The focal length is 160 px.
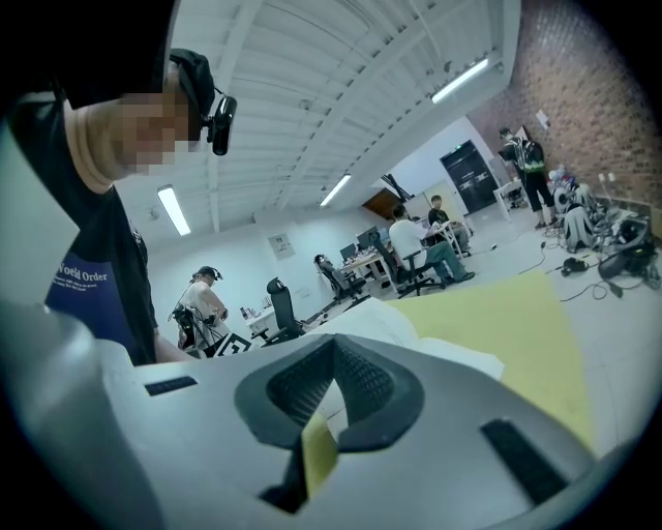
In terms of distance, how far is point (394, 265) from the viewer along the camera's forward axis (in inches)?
82.42

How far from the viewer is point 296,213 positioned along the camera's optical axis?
432.7cm

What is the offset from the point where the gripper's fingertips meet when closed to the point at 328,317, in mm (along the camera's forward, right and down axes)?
(3263, -48, 1198)

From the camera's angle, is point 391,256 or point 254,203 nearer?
point 391,256

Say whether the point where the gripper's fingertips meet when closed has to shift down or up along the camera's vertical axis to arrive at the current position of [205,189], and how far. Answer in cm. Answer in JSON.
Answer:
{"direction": "up", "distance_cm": 125.3}

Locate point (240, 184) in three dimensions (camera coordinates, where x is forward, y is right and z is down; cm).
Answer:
(249.7, -167.7, -142.0)

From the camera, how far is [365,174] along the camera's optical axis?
4.009 meters

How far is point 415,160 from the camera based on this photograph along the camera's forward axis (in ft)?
21.066

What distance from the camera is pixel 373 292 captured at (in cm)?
339.0

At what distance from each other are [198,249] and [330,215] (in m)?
3.837

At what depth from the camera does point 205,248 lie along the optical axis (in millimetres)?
2906

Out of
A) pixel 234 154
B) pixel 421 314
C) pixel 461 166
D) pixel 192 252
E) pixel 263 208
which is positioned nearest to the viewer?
pixel 421 314

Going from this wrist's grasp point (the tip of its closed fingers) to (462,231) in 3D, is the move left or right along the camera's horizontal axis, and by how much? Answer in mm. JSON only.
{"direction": "right", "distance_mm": 2328}

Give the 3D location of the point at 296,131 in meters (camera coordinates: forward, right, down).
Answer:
(1.959, -0.527, -1.977)

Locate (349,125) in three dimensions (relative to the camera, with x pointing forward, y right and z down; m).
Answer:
(2.252, 0.324, -2.406)

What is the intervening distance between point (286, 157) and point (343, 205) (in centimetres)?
299.9

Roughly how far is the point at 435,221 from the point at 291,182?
288.1 centimetres

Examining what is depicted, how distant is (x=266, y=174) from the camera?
2614mm

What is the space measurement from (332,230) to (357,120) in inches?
121.96

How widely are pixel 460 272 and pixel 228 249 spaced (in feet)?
14.112

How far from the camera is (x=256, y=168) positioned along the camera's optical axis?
2.309 metres

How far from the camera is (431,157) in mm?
6004

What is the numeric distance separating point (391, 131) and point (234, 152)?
3147 millimetres

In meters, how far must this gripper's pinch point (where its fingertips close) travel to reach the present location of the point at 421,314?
0.421

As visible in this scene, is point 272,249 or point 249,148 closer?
point 249,148

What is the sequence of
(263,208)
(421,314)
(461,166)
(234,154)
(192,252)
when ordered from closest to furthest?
(421,314) < (234,154) < (192,252) < (263,208) < (461,166)

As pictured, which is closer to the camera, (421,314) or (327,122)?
(421,314)
